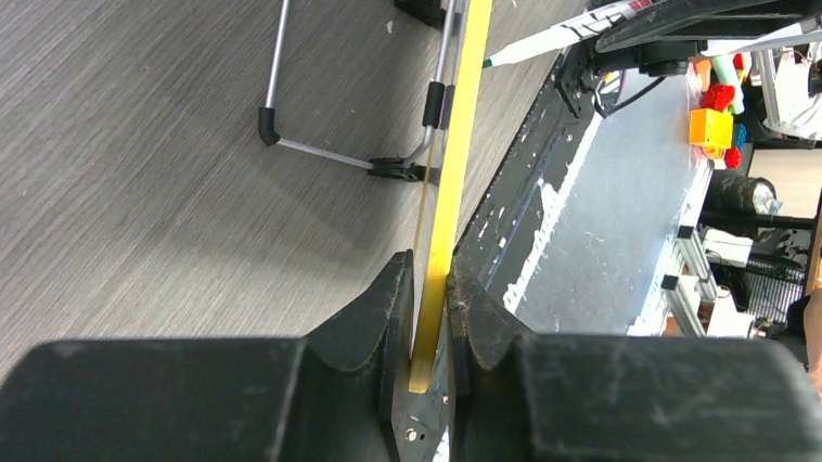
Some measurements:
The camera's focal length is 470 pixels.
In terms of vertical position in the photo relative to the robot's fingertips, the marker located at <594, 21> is further up.
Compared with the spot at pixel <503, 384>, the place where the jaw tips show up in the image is higher.
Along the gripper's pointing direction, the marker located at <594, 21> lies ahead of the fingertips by 11 cm.
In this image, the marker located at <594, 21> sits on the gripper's right.
